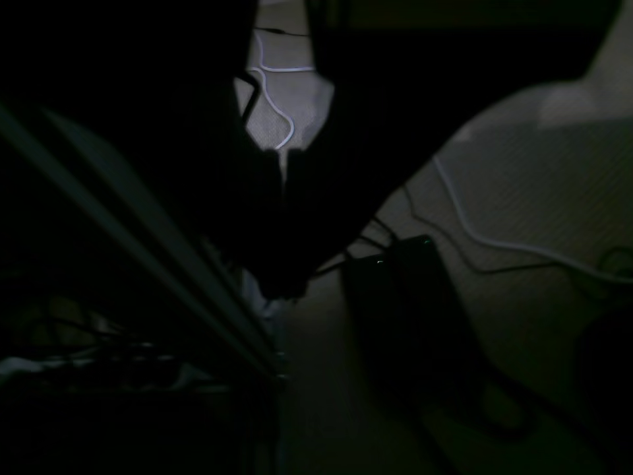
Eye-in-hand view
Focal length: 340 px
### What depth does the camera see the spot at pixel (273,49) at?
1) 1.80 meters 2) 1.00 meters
2) 1.00 meters

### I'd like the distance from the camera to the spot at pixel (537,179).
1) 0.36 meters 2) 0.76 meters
2) 0.76 meters

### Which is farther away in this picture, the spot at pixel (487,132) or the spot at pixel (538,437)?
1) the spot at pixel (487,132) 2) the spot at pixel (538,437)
1) the spot at pixel (487,132)

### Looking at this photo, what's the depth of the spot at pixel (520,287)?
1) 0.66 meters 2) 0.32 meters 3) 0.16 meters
1) 0.66 meters

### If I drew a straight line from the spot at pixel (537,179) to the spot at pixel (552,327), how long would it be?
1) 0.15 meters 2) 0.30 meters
2) 0.30 meters

